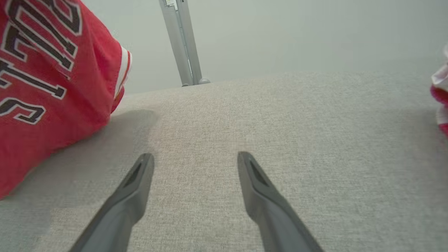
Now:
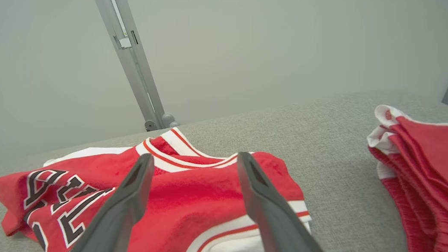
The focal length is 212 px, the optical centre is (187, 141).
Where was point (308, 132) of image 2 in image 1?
[363, 85]
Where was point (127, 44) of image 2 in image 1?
[173, 2]
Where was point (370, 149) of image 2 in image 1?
[432, 90]
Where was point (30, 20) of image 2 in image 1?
out of view
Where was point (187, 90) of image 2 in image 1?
[228, 55]
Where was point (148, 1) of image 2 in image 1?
out of view
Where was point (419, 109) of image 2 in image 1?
out of view
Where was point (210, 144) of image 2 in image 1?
[256, 92]
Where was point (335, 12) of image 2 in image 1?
out of view
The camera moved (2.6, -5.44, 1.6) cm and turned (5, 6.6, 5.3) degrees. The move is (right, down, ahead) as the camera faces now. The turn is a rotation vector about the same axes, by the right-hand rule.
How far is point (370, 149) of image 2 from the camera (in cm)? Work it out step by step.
Same point in image 1: (432, 90)
Lens distortion: too large to triangulate
Estimated depth ≈ 18.7 cm
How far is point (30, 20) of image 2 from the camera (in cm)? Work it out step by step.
Same point in image 1: out of view, so can't triangulate
Estimated depth ≈ 54.9 cm
